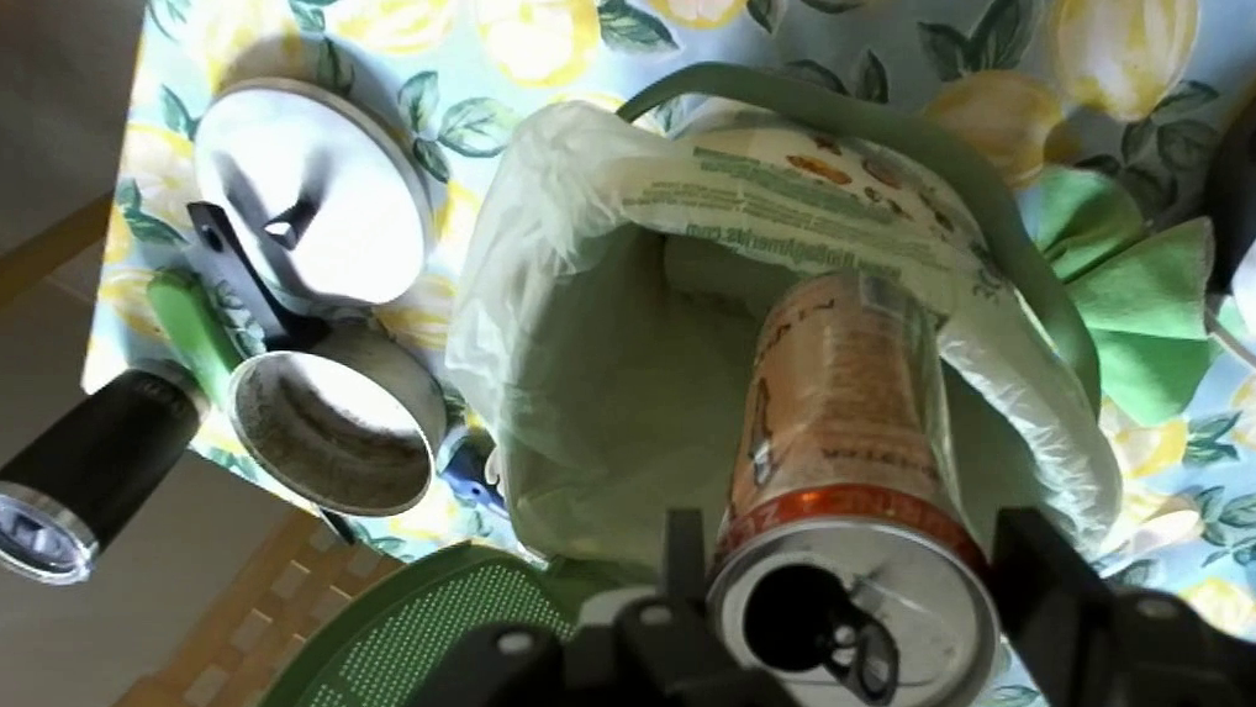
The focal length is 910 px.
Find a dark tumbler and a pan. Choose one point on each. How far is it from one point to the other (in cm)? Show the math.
Dark tumbler: at (80, 474), depth ≈ 67.2 cm
Pan: at (336, 433), depth ≈ 76.5 cm
Difference across the image ≈ 15.6 cm
Depth difference = 76.5 − 67.2 = 9.3 cm
Total distance = √(difference across the image² + depth difference²) = √(15.6² + 9.3²) = 18.2 cm
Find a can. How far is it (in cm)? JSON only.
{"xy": [839, 396], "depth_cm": 18.6}
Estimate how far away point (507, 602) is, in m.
0.420
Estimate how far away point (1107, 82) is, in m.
0.461
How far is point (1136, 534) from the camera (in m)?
0.649
